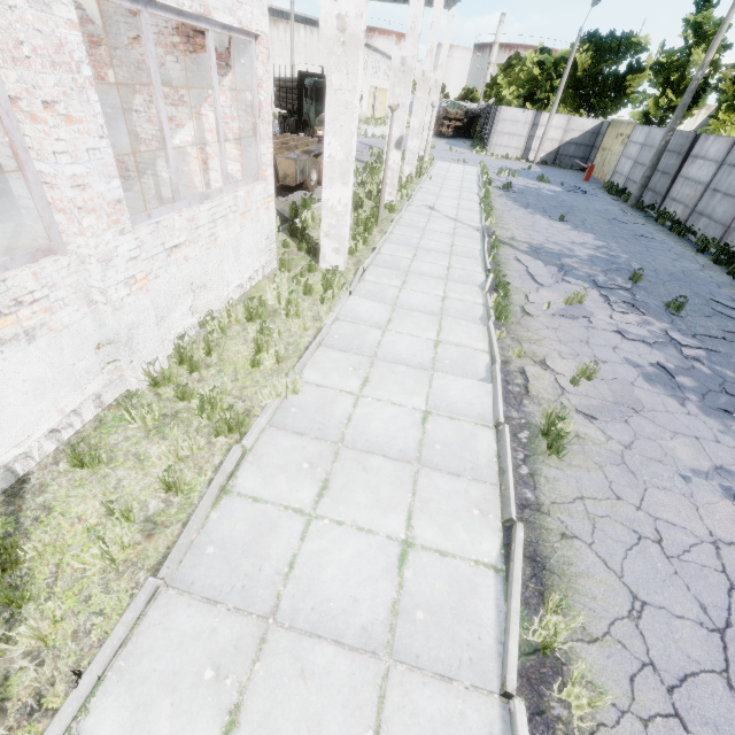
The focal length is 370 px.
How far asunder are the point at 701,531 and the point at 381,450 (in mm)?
3775

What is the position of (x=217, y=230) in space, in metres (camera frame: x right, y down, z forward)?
(-2.51, -2.30, 6.15)

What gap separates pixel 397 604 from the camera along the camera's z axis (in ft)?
10.7

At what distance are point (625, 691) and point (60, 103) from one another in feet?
22.3

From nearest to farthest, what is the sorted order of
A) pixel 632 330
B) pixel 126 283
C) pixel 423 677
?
pixel 423 677 → pixel 126 283 → pixel 632 330

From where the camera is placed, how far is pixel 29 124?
10.4 ft

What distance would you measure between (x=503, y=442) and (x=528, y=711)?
2.68 metres

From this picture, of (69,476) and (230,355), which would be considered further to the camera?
(230,355)

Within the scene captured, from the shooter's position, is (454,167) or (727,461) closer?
(727,461)

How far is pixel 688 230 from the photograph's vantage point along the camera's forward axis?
1650 cm

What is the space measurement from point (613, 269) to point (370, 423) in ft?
35.3

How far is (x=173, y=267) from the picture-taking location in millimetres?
5328

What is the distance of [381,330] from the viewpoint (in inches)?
275

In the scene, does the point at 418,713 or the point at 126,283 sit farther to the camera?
the point at 126,283

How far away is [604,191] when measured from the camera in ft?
79.3

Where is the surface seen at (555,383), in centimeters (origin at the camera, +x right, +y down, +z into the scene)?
(319, 26, 625)

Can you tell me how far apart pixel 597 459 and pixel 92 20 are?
11.0 metres

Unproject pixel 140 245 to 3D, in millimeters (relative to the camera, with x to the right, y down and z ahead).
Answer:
(-2869, -1547, 4648)

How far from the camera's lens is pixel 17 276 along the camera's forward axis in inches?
132

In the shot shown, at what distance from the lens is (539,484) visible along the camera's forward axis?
4.50 m

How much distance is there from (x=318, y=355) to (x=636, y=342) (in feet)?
22.0

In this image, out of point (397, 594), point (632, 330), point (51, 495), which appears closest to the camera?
point (397, 594)

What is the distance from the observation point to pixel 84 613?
2.95 metres
